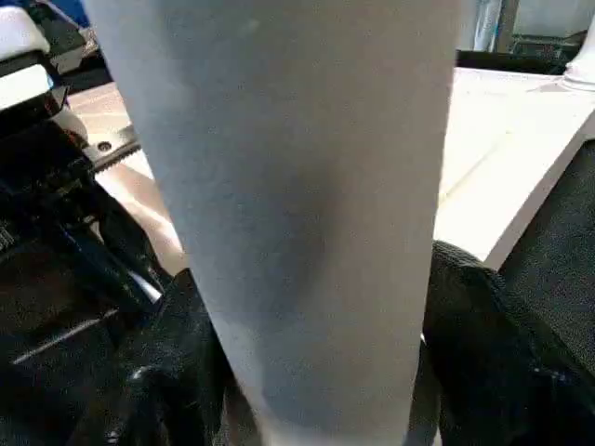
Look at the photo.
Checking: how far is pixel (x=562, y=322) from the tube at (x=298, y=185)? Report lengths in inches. The real-world distance between pixel (x=562, y=322) and the tube at (x=298, y=185) is approximately 7.2 inches.
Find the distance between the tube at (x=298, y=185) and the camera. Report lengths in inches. The z-distance from the camera to the tube at (x=298, y=185) is 1.8 inches.
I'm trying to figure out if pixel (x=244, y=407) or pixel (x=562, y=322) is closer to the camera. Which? Checking pixel (x=244, y=407) against pixel (x=562, y=322), the one with less depth is pixel (x=244, y=407).
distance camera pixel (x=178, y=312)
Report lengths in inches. The distance between the lens and pixel (x=178, y=312) is 2.7 inches.
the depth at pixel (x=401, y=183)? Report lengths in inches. Looking through the camera, pixel (x=401, y=183) is about 1.9 inches away.
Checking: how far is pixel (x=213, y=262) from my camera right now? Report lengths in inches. The range from the camera to pixel (x=213, y=262) is 2.2 inches.
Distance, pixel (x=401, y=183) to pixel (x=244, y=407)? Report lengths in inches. Measured point to point, pixel (x=401, y=183) and pixel (x=244, y=407) are 2.2 inches apart.
